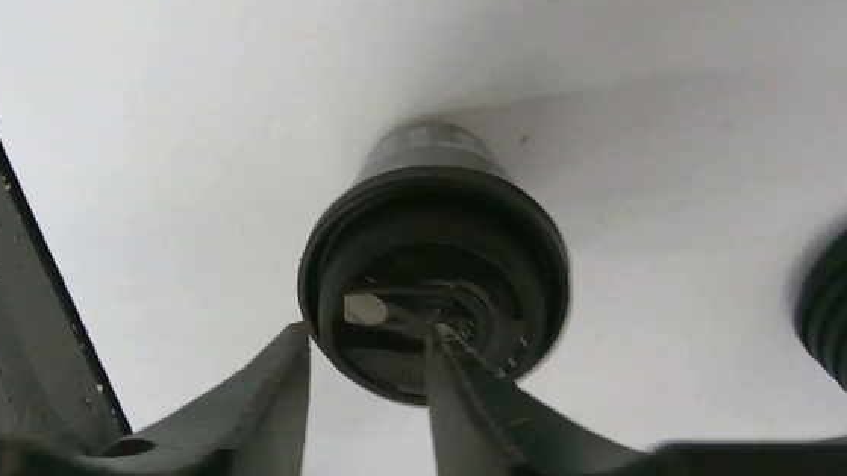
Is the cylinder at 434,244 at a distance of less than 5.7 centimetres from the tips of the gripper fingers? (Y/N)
Y.

